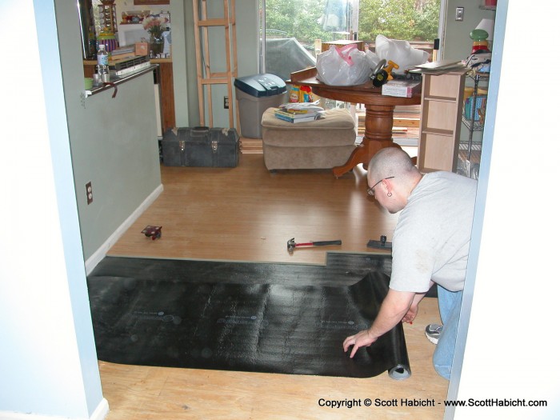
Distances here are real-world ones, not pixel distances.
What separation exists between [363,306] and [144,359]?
3.82ft

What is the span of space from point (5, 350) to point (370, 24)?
17.6 feet

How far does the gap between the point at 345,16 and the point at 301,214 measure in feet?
9.25

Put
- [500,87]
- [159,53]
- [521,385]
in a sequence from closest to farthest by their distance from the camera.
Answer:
[500,87] → [521,385] → [159,53]

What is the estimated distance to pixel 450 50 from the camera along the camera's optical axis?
6.18 metres

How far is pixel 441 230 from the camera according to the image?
2.32m

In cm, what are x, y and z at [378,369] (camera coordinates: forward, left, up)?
(269, -43, -70)

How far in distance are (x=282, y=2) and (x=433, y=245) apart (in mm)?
4864

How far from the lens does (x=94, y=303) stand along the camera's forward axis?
326cm

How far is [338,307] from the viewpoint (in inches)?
127

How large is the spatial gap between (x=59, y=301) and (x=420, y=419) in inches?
56.9

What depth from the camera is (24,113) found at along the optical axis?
1.92 metres

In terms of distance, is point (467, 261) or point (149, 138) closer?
point (467, 261)

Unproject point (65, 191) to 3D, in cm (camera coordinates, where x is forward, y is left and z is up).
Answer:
(207, 73, 6)

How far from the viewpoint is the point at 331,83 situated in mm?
5148

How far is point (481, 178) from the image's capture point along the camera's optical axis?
6.32 feet

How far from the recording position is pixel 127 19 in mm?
6320

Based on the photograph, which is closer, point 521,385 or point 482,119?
point 521,385

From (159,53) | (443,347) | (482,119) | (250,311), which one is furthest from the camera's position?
(159,53)

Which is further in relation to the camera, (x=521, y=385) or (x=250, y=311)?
(x=250, y=311)

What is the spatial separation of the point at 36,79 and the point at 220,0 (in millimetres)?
4932

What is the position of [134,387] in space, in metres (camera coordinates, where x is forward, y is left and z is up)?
(2.60, 0.62, -0.75)

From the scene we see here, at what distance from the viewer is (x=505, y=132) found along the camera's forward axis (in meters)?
1.77
